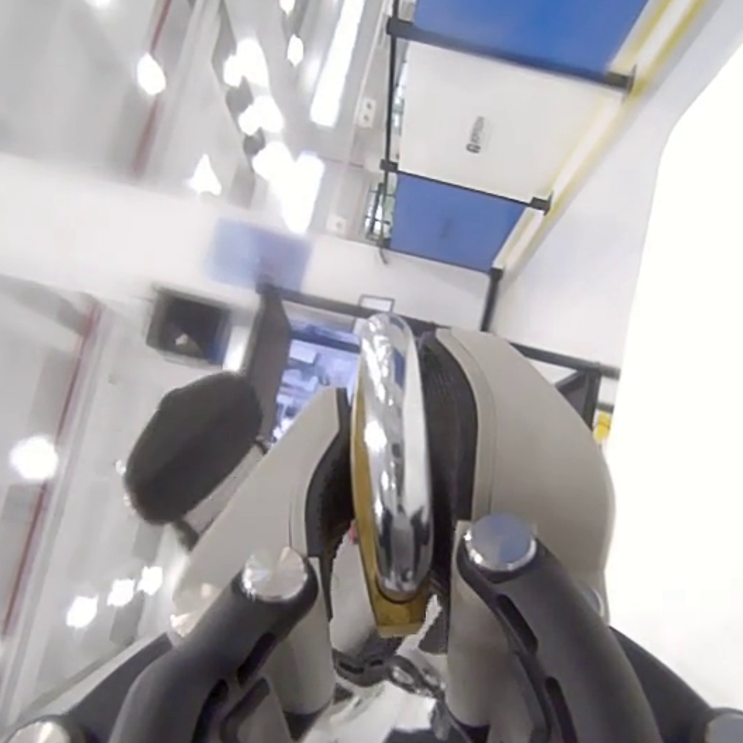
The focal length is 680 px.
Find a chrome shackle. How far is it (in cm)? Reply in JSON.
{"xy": [389, 447], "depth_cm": 10.2}
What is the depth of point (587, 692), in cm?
7.3
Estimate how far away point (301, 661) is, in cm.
9.0
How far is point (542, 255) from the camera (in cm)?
429.1
